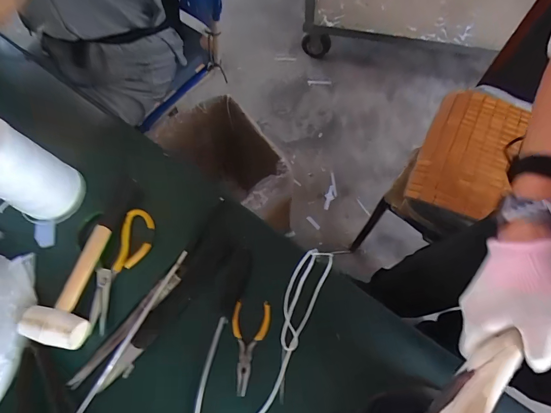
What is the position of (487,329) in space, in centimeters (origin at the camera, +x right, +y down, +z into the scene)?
(19.8, 11.5, 32.3)

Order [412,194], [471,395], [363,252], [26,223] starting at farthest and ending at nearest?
[363,252] → [412,194] → [26,223] → [471,395]

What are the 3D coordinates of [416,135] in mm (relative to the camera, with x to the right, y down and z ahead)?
(675, -342, 1655)

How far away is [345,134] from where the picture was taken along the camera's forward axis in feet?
5.103

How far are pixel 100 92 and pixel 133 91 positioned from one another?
86mm

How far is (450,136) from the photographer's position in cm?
84.5

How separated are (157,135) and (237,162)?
1.058ft

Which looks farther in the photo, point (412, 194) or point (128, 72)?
point (128, 72)

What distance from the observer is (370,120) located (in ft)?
5.199

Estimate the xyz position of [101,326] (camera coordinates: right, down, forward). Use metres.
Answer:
(-0.247, 0.170, 0.488)

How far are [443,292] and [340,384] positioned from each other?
52.1 cm

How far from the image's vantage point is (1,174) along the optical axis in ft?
1.564

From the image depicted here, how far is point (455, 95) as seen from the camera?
89.9cm

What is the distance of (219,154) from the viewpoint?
125.3 cm

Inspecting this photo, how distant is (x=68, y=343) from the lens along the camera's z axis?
0.463 metres

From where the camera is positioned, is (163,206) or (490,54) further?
(490,54)

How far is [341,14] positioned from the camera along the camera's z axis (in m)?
1.647

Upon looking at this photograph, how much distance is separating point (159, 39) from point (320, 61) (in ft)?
3.532

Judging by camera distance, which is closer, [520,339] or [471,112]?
[520,339]

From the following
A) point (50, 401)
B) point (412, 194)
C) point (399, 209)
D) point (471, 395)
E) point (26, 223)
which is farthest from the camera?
point (399, 209)

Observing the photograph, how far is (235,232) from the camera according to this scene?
53.2 cm

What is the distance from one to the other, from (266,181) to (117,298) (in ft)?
1.666

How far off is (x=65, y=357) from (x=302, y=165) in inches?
44.83
